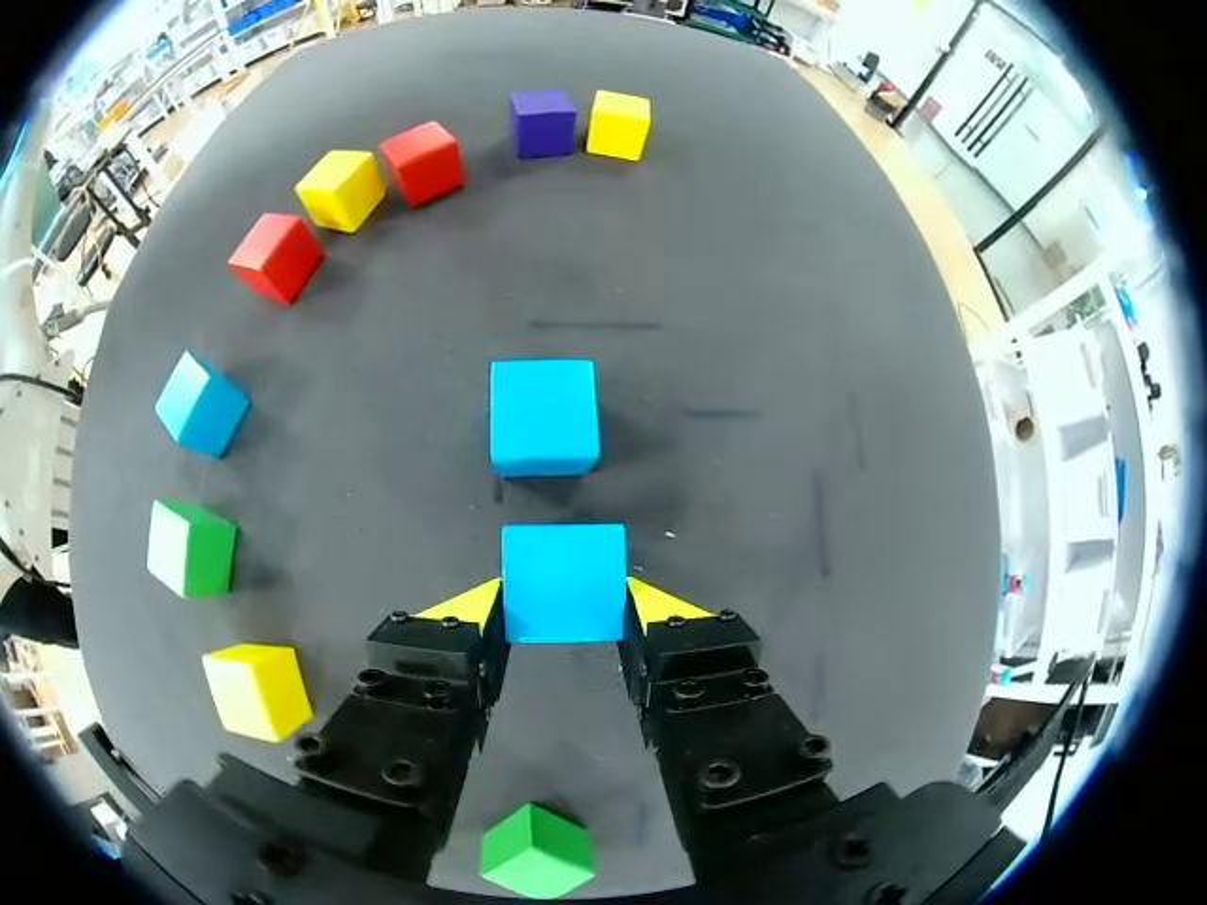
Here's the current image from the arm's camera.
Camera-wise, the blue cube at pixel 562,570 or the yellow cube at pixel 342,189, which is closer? the blue cube
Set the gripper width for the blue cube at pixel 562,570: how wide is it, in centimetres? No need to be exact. 3 cm
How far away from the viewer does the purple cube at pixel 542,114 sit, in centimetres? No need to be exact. 15 cm
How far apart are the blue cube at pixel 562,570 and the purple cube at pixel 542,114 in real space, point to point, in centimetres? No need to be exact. 20 cm
